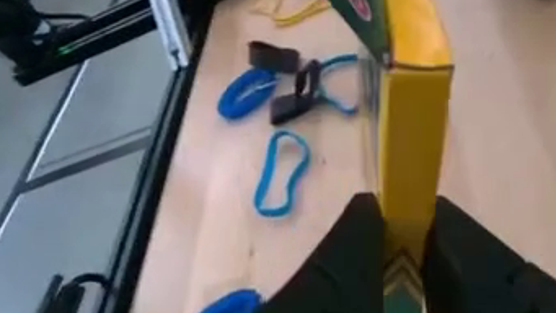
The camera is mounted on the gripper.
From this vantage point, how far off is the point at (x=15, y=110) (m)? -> 3.058 metres
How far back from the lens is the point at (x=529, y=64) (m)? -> 0.324 metres
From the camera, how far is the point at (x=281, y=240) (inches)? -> 13.4 inches
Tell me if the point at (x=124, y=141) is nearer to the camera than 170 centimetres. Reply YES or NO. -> NO
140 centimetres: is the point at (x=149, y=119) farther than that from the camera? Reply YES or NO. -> YES
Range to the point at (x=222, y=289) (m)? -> 0.342 metres
